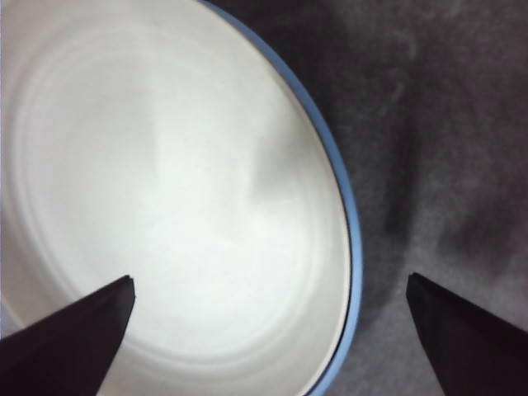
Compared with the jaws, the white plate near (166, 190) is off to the left.
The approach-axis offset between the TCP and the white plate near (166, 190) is 0.07 meters.
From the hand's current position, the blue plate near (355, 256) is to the right.
